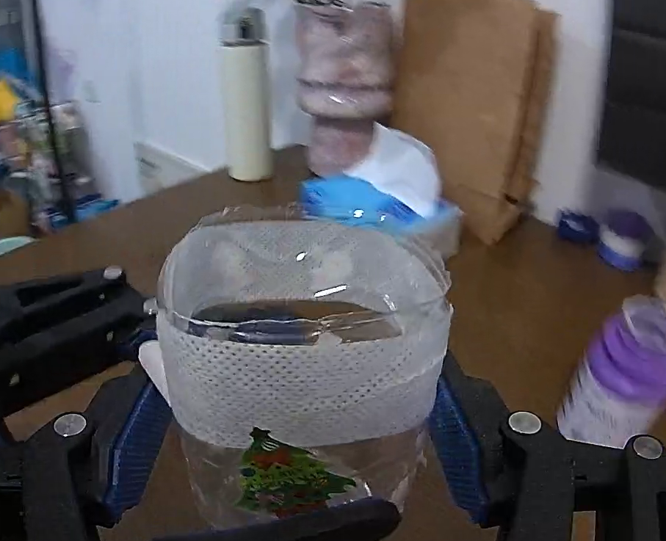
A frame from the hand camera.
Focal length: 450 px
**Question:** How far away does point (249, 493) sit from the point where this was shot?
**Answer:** Approximately 96 mm.

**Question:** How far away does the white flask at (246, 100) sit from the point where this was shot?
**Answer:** Approximately 537 mm.

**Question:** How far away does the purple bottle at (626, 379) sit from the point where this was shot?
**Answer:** Approximately 204 mm.

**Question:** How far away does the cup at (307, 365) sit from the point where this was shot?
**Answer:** Approximately 80 mm.

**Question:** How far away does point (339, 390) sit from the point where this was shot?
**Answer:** Approximately 82 mm.

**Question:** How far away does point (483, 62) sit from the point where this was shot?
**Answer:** Approximately 411 mm.

